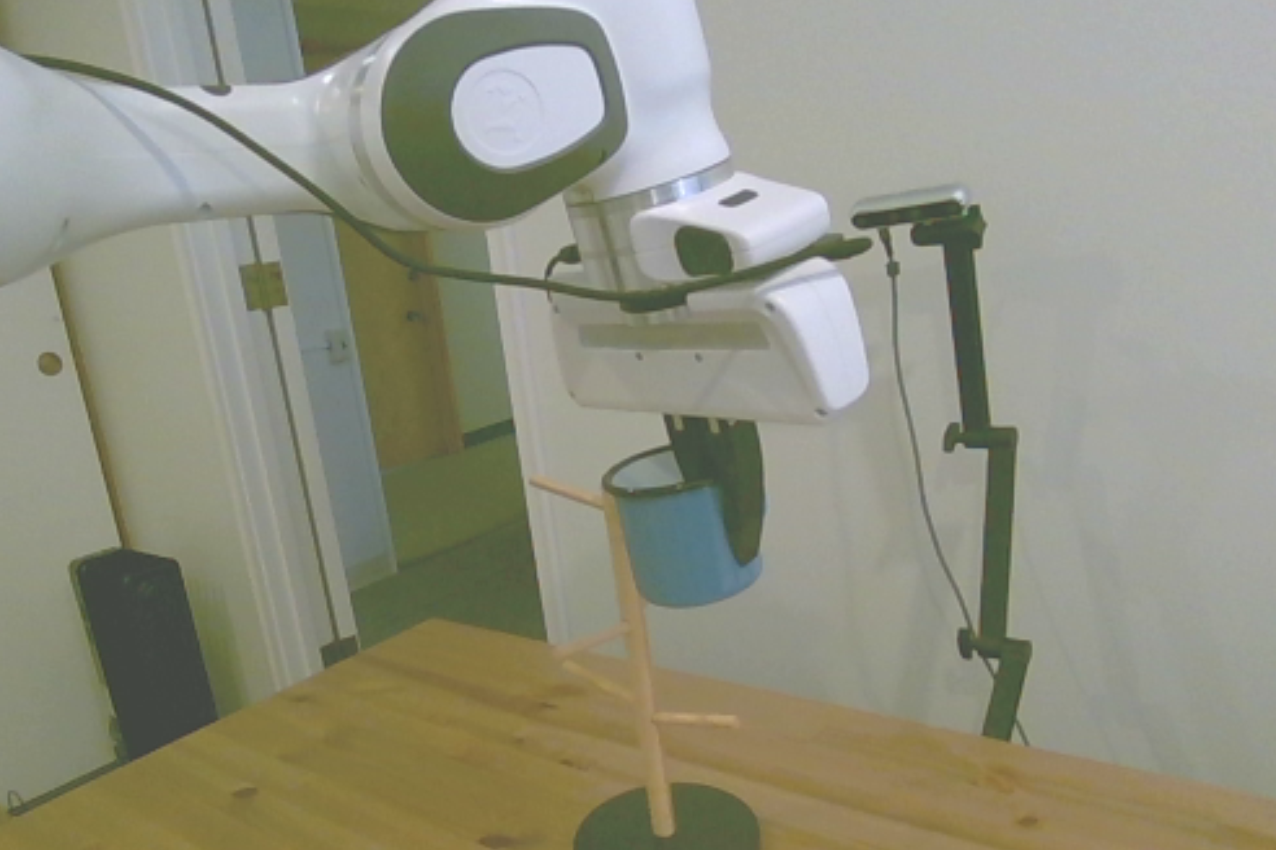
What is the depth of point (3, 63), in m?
0.377
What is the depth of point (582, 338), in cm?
59.1
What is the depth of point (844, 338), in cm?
47.5
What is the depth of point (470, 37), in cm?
41.1
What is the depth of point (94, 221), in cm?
44.1
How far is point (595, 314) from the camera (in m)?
0.570
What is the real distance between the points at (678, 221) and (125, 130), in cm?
25.3
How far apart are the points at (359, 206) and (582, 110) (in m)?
0.142
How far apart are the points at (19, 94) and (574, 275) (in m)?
0.294
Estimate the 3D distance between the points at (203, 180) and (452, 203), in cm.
13.7
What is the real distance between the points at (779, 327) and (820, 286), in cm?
2.6
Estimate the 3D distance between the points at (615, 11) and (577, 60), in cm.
3.8
